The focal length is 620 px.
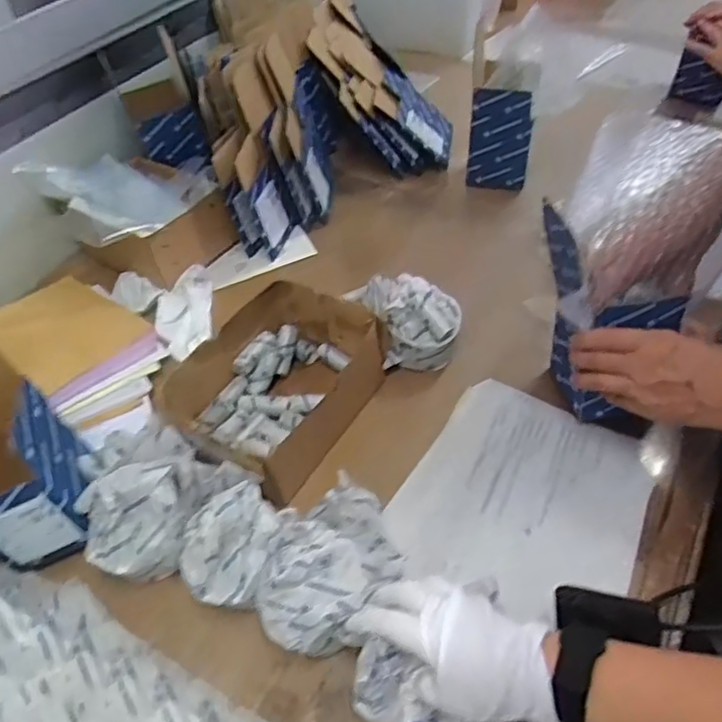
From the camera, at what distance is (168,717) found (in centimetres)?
49.1

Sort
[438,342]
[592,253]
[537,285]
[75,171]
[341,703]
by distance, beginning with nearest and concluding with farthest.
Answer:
[341,703], [592,253], [438,342], [537,285], [75,171]

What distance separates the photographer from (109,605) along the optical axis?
57.5 cm

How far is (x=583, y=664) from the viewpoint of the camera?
1.288 ft

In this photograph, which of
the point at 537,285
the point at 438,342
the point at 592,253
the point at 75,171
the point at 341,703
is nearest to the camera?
the point at 341,703

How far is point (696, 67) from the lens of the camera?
111.8cm

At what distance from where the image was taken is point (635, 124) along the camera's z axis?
0.597m

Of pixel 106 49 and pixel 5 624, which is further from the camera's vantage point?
pixel 106 49

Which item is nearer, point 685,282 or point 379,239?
point 685,282

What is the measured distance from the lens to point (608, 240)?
553 mm

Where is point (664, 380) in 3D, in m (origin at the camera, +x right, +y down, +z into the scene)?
(0.262, 0.017, 0.537)

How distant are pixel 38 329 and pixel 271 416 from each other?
1.135 feet

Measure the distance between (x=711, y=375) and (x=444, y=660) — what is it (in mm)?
318

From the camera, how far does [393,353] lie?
72.8cm

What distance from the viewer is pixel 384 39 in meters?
1.428

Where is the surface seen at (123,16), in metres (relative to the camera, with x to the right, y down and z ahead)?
(-0.333, -0.483, 0.873)

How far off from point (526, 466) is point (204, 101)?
0.651 meters

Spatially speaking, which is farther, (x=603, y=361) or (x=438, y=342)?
(x=438, y=342)

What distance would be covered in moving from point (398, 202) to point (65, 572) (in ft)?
2.247

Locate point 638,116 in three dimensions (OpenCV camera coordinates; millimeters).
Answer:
(267, -235, 600)

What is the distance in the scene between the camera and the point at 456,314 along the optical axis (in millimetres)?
719

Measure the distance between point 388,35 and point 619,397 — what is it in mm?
1163

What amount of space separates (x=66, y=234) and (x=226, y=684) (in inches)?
26.75
